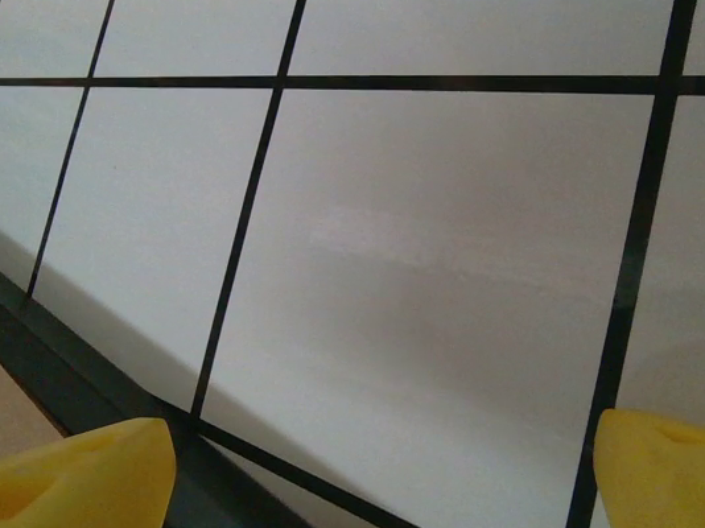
<question>Give the 3D distance separating the spot at pixel x=666, y=330 and the spot at pixel x=593, y=37. Answer in a sentence.</question>
<answer>That's roughly 2.4 inches.</answer>
<question>So how far away from us is the spot at pixel x=666, y=330 in this picture? Tell me briefly.</question>
<answer>Roughly 3.6 inches.</answer>
<question>What's the straight distance from the spot at pixel x=508, y=151 over to the spot at pixel x=411, y=81? Answer in a sentence.</question>
<answer>My estimate is 1.3 inches.</answer>
<question>what's the real distance the spot at pixel x=87, y=17 to the spot at pixel x=510, y=152
Answer in a sentence.</question>
<answer>That's roughly 7.5 inches.</answer>
<question>what is distance of the spot at pixel x=163, y=130 to the camera
Tell me briefly.</question>
<answer>About 6.9 inches.</answer>
<question>What's the distance to the spot at pixel x=508, y=151 from the camera position? Tell me briefly.</question>
<answer>Somewhere near 4.4 inches.</answer>
